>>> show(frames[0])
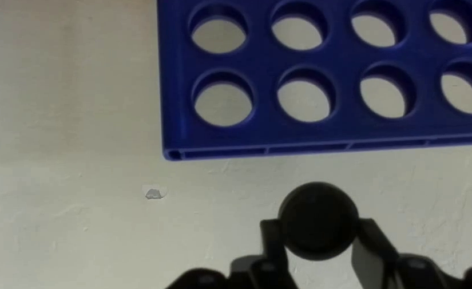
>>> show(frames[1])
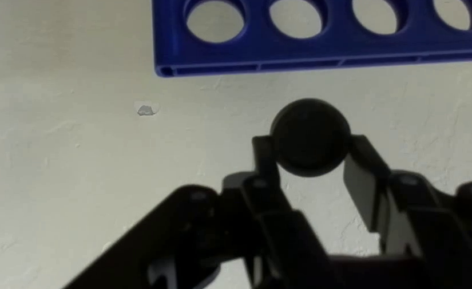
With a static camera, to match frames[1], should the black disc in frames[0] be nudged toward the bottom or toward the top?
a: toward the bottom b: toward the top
b

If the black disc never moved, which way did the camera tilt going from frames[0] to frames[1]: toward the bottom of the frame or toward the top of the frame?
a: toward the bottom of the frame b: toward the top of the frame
a

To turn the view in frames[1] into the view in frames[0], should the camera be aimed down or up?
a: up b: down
a

